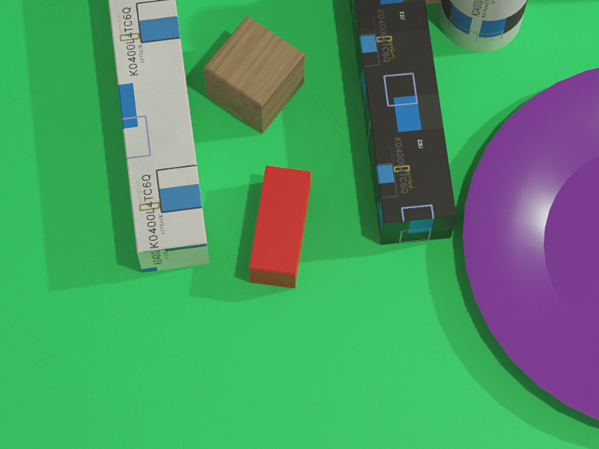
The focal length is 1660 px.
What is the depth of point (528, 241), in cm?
99.2
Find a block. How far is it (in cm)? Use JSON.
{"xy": [280, 227], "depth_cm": 97.3}
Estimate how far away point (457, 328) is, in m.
0.98
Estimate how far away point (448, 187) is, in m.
0.97
